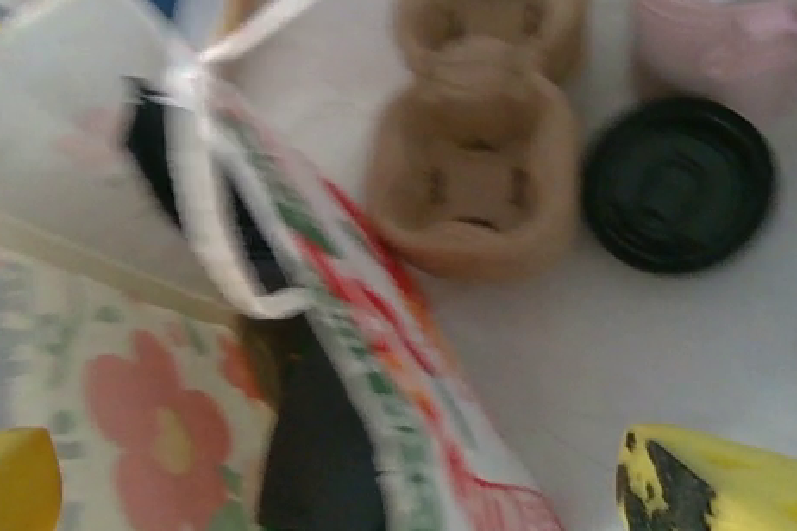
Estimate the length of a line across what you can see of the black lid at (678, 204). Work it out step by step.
Real size ≈ 9.0 cm
Edge pixels: (678, 95), (678, 273)
Size in the image = 273 - 95 = 178 px
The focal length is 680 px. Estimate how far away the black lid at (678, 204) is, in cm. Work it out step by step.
Distance from the camera = focal length * real size / size in the image = 680 * 9.0 / 178 = 34.4 cm
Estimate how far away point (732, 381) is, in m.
0.334
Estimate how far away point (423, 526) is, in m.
0.139
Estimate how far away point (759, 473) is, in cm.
7.4
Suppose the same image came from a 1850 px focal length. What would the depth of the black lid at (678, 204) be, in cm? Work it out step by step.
Distance from the camera = focal length * real size / size in the image = 1850 * 9.0 / 178 = 93.5 cm
